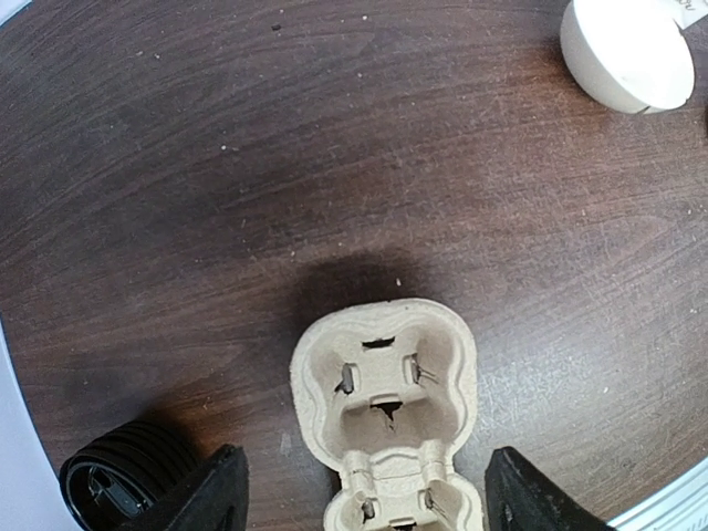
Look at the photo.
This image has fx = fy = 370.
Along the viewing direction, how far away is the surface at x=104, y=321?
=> Its depth is about 23.9 centimetres.
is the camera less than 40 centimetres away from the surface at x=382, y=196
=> Yes
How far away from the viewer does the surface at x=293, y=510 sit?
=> It's 24.8 centimetres away.
